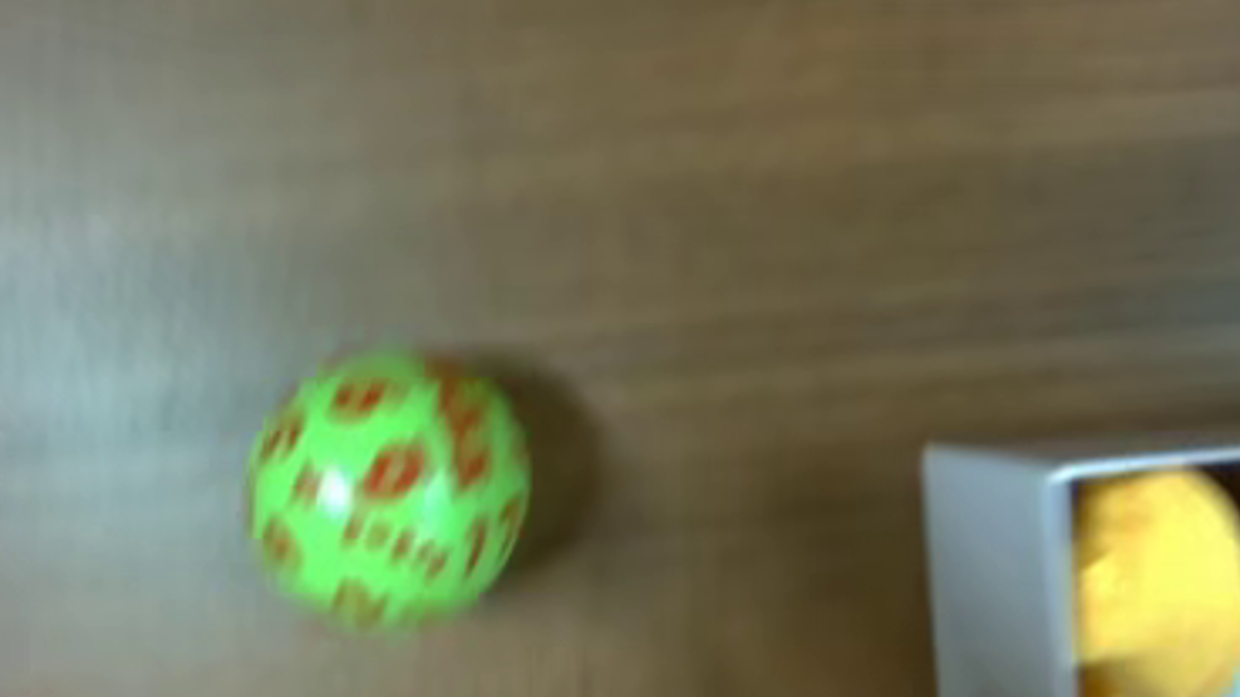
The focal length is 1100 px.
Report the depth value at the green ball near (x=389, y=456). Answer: 23.2 centimeters
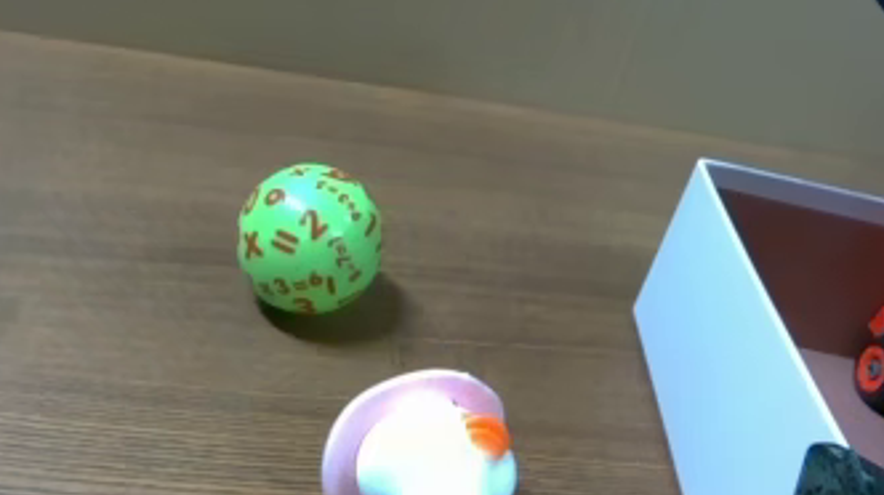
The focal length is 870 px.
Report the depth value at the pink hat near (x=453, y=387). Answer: 29.5 centimeters
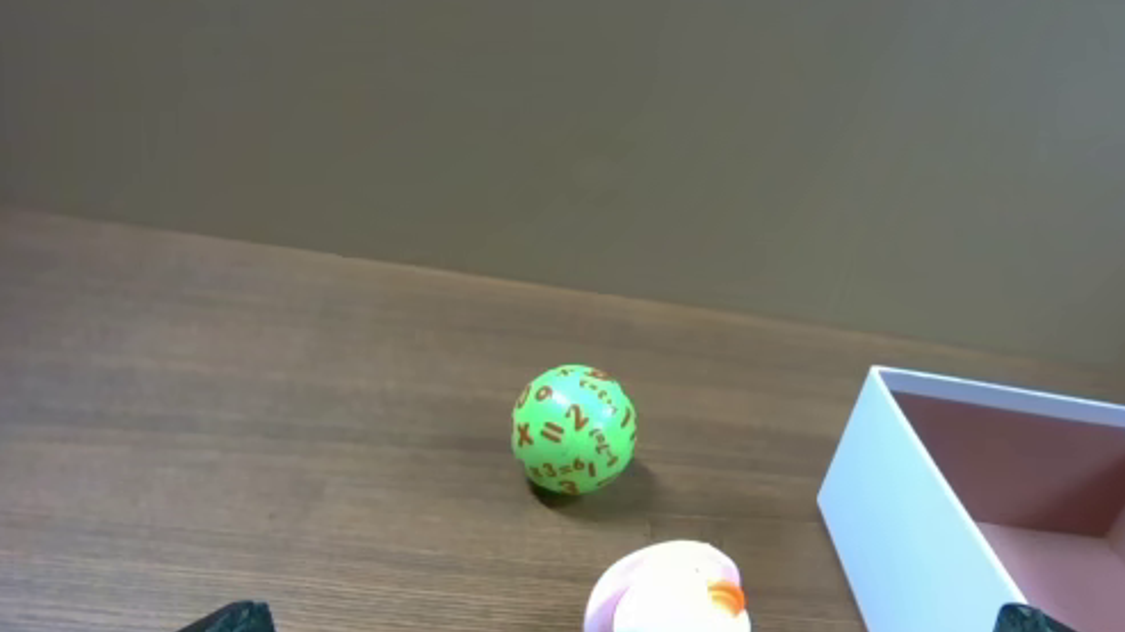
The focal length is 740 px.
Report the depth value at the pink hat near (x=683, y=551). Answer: 29.7 centimeters
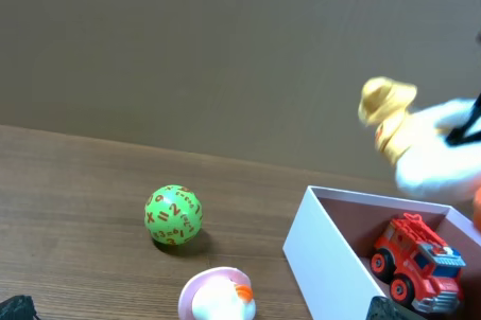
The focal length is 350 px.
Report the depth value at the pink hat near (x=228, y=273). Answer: 29.5 centimeters
